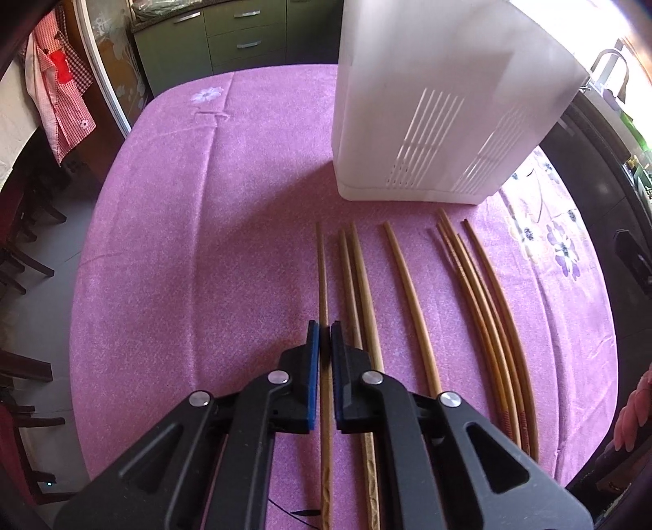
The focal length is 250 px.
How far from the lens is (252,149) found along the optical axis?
0.190m

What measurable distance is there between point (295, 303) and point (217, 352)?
2.14 inches

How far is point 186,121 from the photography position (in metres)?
0.207

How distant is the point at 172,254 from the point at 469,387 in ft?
0.710

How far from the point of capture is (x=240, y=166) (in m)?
0.181

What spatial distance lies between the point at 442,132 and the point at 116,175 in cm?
28.1

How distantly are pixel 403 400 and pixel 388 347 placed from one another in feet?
0.237

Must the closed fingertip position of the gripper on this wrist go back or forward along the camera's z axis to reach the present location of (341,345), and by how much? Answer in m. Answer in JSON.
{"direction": "back", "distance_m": 0.033}

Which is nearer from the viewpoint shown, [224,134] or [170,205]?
[170,205]

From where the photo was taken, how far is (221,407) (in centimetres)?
7.0

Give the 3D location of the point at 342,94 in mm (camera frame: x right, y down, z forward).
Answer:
(10, -93, 111)

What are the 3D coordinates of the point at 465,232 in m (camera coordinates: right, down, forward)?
(0.111, -0.027, 0.172)

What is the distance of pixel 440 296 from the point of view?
151mm

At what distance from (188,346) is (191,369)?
0.014 metres

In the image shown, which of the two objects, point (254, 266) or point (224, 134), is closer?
point (254, 266)

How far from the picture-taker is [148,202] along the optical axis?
164 millimetres

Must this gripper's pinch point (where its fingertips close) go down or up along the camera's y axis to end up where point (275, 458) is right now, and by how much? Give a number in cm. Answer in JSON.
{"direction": "down", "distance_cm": 7.0}

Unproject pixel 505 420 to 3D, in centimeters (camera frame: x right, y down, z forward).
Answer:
(12.7, 10.7, 11.5)

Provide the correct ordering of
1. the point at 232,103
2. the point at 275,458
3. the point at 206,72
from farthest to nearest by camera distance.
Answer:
the point at 206,72 → the point at 232,103 → the point at 275,458

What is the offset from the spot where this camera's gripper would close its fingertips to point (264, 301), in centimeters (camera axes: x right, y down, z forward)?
(-3.4, -1.5, 1.2)

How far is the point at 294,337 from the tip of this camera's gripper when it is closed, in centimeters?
1.7

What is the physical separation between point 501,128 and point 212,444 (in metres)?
0.196

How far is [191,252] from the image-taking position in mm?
150

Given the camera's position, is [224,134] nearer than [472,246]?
No

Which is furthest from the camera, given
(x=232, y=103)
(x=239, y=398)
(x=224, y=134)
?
(x=232, y=103)

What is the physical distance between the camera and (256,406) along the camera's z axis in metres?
0.065

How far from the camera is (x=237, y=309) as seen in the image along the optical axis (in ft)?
0.456
